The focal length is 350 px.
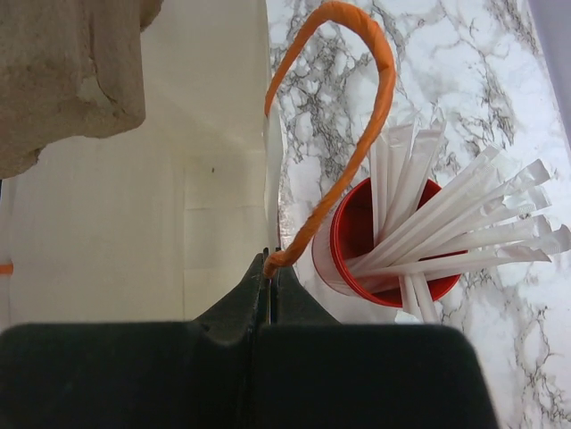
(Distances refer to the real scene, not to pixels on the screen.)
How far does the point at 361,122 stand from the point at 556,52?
0.29 metres

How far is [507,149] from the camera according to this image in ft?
1.47

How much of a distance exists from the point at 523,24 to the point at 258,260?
561 mm

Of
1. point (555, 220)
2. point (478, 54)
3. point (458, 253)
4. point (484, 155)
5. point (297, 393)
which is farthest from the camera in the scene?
point (478, 54)

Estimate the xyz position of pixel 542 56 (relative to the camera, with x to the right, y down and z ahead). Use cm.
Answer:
(34.8, -21.8, 47.5)

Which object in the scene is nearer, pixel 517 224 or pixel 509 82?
pixel 517 224

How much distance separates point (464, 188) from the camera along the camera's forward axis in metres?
0.23

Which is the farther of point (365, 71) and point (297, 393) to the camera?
point (365, 71)

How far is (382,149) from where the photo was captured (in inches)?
9.34

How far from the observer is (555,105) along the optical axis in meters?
0.46

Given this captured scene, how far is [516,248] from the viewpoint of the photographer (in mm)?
206

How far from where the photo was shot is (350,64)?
46.0cm

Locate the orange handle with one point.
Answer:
(383, 96)

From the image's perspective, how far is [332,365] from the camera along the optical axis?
0.102ft

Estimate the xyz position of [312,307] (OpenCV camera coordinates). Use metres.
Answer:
(0.006, 0.023, 0.090)

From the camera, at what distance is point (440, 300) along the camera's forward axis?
41.2 centimetres

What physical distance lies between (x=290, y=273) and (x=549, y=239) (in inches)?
6.62

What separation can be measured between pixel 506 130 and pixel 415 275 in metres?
0.30
